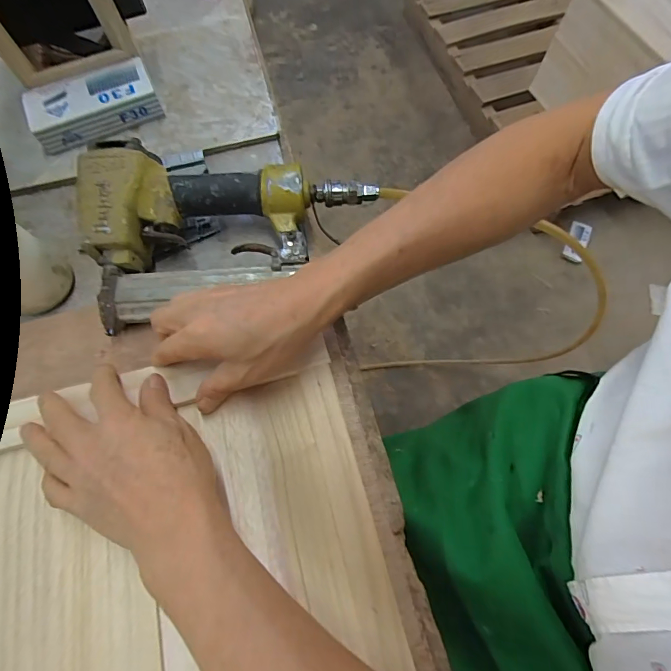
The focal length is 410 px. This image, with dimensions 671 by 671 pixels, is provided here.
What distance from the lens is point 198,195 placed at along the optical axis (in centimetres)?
35.5

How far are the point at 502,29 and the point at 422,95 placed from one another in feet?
1.089

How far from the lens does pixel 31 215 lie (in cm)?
41.4

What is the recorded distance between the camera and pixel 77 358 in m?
0.344

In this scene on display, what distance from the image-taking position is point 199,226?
1.306ft

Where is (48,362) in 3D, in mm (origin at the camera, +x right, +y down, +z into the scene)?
(-240, 22, 341)

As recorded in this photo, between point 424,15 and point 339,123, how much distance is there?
552mm

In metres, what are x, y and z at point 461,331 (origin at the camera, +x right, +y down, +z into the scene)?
(0.333, -0.011, 1.079)

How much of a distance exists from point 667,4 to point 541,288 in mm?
763

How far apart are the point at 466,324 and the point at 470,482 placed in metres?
0.794

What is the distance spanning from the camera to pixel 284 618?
7.52 inches

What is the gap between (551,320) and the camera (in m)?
1.094

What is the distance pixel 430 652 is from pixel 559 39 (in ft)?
4.590

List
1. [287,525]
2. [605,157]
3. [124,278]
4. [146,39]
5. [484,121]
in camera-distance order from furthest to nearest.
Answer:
1. [484,121]
2. [146,39]
3. [124,278]
4. [287,525]
5. [605,157]

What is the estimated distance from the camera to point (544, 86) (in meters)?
1.231

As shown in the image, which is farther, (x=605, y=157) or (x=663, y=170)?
(x=605, y=157)

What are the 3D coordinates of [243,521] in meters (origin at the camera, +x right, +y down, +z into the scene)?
(-0.065, 0.130, 0.286)

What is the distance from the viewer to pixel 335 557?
27.7cm

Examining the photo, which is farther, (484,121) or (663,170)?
(484,121)

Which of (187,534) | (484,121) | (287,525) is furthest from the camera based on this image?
(484,121)

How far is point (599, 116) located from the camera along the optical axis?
24.4 cm

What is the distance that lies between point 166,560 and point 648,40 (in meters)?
1.539

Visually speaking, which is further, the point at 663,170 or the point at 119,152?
the point at 119,152
